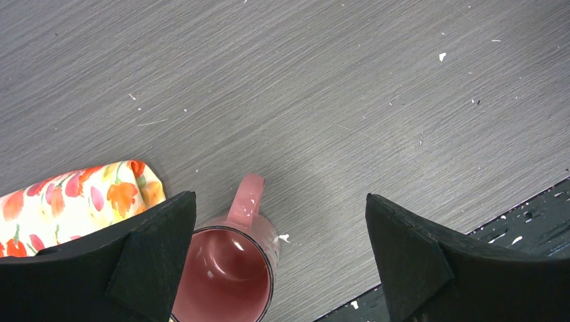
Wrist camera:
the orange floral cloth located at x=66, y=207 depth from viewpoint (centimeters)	29.6
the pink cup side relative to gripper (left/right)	left
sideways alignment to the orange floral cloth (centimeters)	left by 22.3
